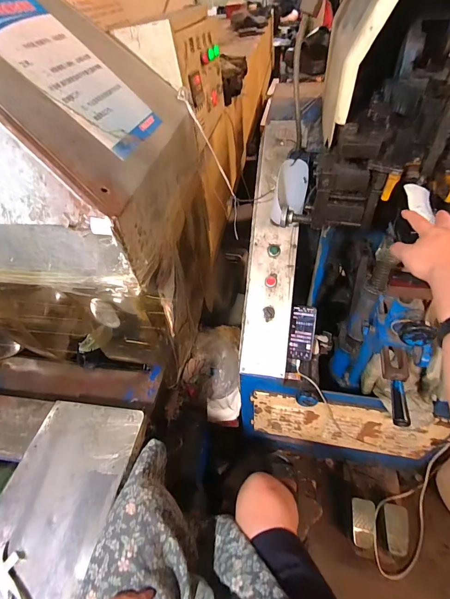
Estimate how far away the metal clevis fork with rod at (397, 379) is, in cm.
57.3
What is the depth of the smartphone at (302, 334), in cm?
92.9
